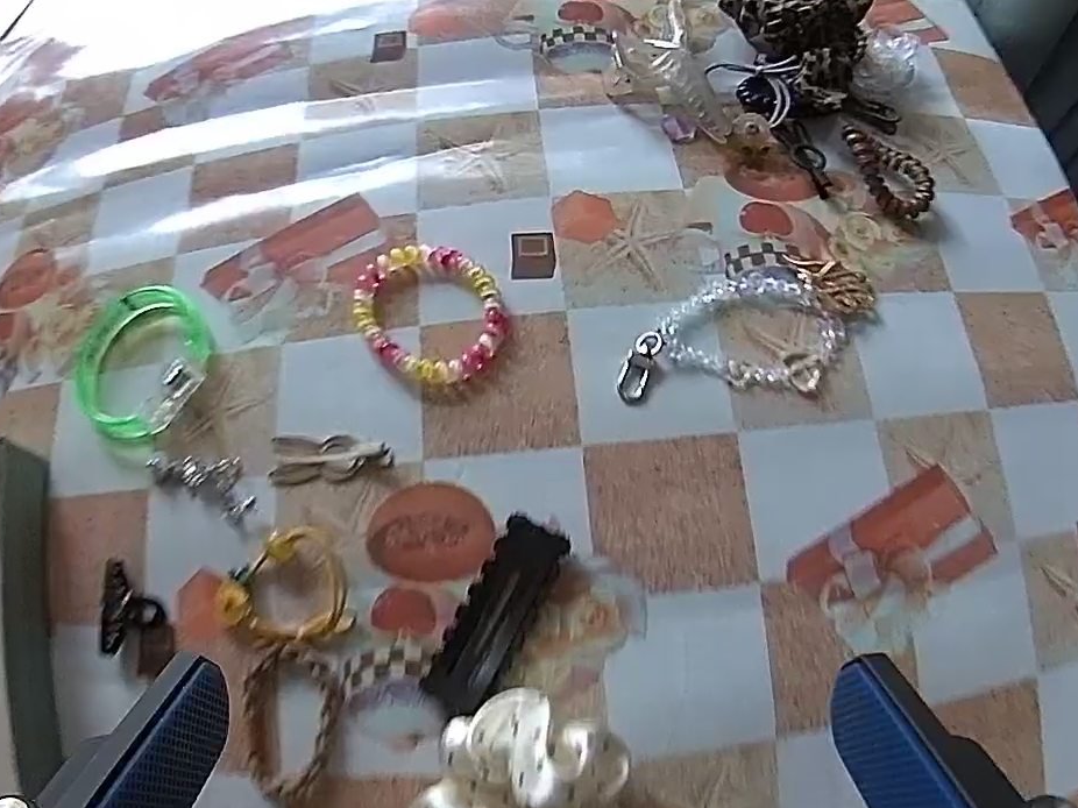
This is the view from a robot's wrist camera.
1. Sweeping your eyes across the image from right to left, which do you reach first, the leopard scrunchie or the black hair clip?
the leopard scrunchie
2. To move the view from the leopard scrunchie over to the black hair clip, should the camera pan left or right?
left
